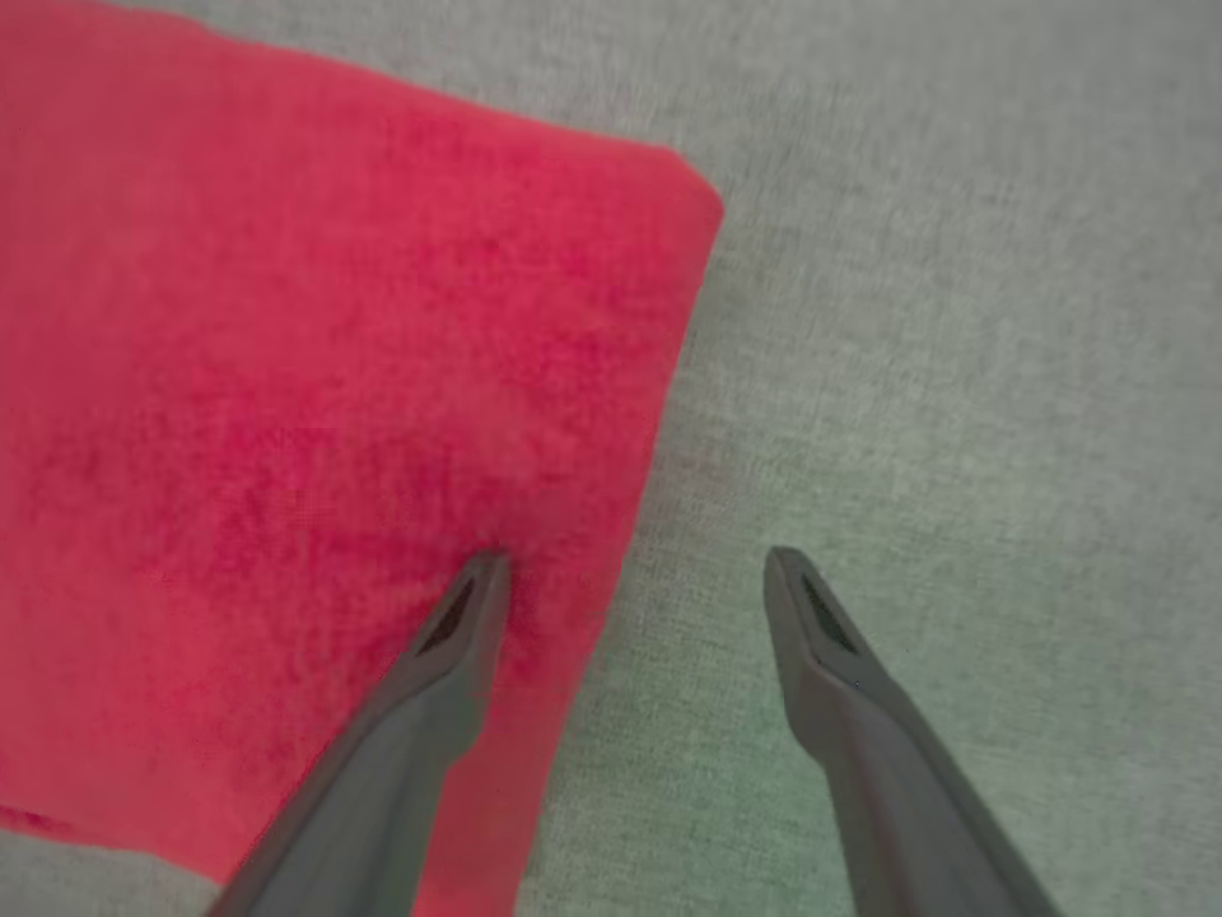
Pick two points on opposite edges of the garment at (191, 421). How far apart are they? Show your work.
Real span: about 14.3 cm
Edge pixels: (95, 841), (278, 50)
Span in pixels = sqrt((278 - 95)^2 + (841 - 50)^2) = 812 px
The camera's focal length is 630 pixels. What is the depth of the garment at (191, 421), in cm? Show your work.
Depth = focal length * real span / span in pixels = 630 * 14.3 / 812 = 11.1 cm
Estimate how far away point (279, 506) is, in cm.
10.6
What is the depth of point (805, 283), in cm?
12.4
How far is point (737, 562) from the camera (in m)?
0.120
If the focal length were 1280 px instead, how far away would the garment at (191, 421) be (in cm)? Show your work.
Depth = focal length * real span / span in pixels = 1280 * 14.3 / 812 = 22.5 cm
